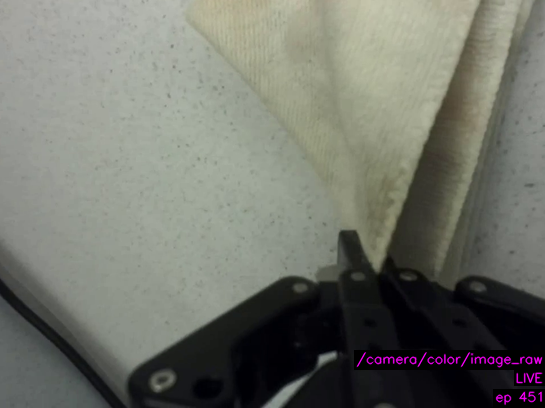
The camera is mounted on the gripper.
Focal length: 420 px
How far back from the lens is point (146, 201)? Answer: Looks like 29.4 centimeters.
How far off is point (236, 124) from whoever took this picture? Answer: The depth is 23.2 centimeters.
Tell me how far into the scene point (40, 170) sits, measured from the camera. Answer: About 34.3 centimeters from the camera.
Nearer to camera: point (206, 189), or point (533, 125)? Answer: It looks like point (533, 125) is nearer.
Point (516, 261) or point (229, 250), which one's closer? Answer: Closer: point (516, 261)
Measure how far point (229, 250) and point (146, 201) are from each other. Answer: roughly 7.2 centimeters
